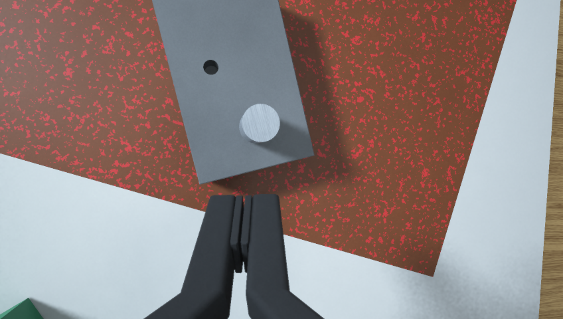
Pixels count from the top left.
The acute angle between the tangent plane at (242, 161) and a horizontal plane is 0°.
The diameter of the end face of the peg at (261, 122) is 1.8 cm.
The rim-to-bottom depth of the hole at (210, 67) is 1.3 cm.
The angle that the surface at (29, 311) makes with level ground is 90°.
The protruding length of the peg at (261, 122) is 2.5 cm.
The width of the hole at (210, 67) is 0.8 cm.
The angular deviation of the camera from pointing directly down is 10°.
